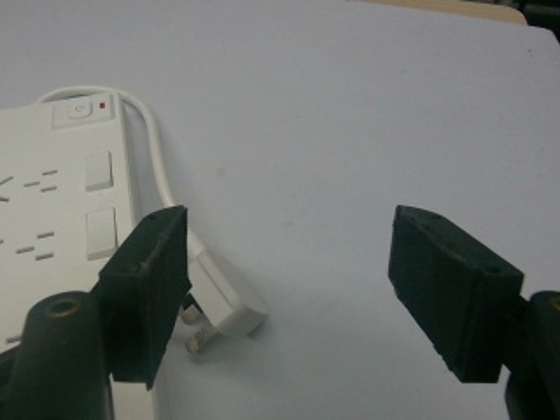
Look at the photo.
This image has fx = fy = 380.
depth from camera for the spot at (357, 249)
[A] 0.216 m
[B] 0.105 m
A
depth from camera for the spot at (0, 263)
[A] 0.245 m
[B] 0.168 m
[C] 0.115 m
B
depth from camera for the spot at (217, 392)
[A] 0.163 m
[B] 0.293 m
A
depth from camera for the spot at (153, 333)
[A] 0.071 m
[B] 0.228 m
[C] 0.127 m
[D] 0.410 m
A
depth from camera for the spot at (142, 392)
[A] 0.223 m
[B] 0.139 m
B
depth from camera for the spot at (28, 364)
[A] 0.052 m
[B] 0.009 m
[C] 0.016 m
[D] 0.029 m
A
